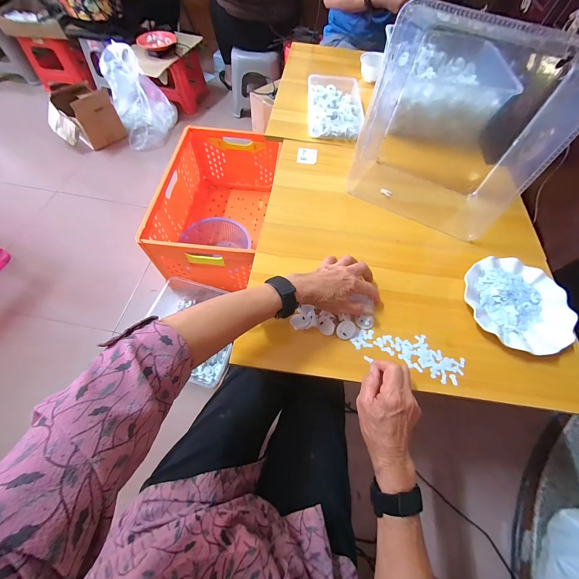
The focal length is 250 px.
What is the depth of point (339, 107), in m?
0.701
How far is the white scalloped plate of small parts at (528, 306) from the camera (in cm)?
46.0
